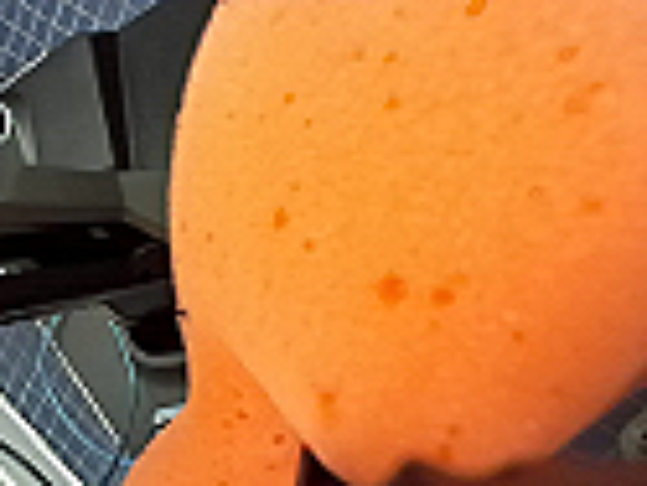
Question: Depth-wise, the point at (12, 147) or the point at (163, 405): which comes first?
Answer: The point at (163, 405).

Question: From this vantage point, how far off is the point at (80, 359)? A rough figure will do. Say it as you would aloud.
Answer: Fifty-one centimetres.

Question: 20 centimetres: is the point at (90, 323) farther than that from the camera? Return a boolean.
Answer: True

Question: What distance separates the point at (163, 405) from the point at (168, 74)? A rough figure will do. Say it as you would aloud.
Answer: Thirty-eight centimetres.

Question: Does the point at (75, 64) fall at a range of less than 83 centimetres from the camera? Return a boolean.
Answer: True

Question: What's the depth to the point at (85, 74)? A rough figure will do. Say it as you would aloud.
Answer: Fifty-two centimetres.

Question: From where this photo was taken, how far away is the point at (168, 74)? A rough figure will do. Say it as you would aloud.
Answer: Fifty-two centimetres.

